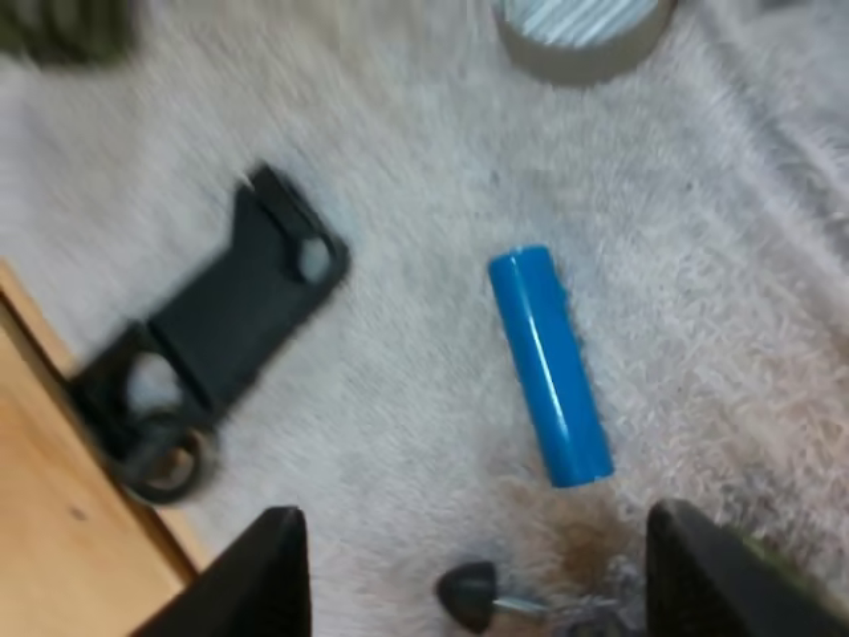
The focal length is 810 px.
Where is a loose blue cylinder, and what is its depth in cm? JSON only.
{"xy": [551, 365], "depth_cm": 21.4}
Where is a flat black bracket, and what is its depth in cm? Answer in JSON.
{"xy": [219, 333], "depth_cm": 23.8}
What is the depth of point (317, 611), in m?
0.243
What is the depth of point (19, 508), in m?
0.262
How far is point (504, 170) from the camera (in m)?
0.232
